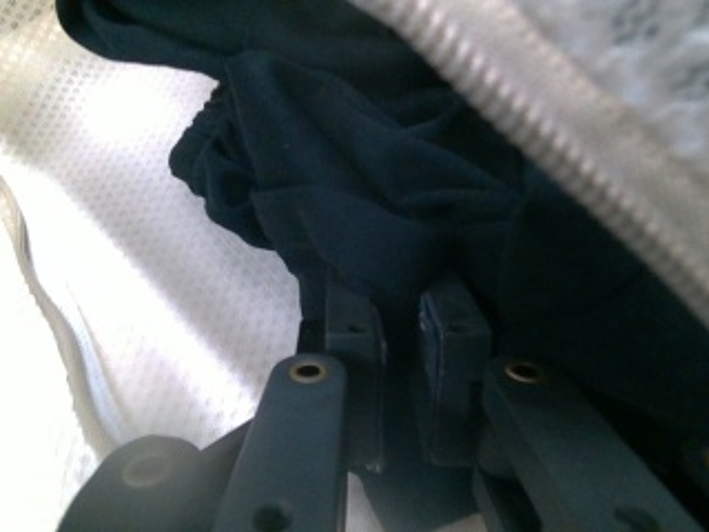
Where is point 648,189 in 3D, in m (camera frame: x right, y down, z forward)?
(0.042, -0.011, 0.070)

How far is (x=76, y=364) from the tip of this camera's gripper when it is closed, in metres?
0.080

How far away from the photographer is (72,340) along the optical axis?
0.409 ft

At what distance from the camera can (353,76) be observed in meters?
0.091

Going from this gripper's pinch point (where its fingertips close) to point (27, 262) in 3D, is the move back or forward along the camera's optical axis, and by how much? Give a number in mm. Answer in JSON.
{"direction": "forward", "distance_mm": 26}

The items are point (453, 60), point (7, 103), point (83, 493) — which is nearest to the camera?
point (83, 493)

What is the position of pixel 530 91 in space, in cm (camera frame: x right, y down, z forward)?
(2.6, -2.6, 7.1)

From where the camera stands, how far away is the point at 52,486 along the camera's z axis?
0.105 metres

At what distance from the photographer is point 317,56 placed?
0.297 ft

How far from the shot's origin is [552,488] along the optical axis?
5.1 centimetres

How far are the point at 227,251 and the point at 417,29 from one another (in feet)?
0.241

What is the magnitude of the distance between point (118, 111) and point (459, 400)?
0.152 metres

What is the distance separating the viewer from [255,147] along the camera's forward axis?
9.3cm

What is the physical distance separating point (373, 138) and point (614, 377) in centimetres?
5.9

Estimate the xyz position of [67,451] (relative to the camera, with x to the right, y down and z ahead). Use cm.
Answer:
(-6.7, 4.3, 11.0)

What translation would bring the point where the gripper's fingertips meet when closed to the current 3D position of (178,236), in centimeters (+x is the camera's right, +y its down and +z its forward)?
(-5.5, -1.5, 2.0)

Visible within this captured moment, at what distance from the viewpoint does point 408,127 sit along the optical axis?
3.49 inches

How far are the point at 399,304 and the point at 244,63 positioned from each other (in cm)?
5.3

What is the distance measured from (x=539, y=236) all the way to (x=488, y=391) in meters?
0.028

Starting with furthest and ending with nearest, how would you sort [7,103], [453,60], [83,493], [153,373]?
[7,103], [153,373], [453,60], [83,493]

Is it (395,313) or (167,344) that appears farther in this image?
(167,344)

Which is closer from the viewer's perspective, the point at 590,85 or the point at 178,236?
the point at 590,85

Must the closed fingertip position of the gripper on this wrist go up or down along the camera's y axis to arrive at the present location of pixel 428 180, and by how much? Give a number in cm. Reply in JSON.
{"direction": "up", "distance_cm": 2.2}

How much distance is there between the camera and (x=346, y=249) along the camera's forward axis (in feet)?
0.295

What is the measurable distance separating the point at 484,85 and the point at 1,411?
131 millimetres

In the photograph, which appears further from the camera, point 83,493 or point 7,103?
point 7,103

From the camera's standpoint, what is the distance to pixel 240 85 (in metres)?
0.090
